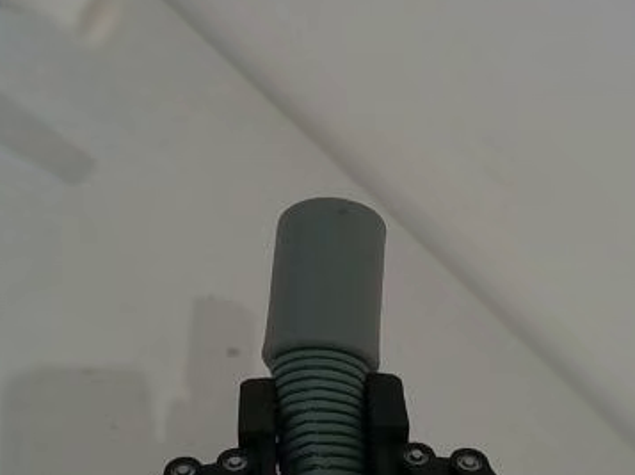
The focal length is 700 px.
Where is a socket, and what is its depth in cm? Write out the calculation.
Location: (329, 280)
Opposite edges: (271, 279), (383, 285)
Size in pixels = sqrt((383 - 271)^2 + (285 - 279)^2) = 112 px
True size: about 2.9 cm
Distance = focal length * true size / size in pixels = 700 * 2.9 / 112 = 18.1 cm
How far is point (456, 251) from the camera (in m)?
0.341
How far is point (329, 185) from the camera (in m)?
0.341
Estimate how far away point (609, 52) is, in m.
0.303
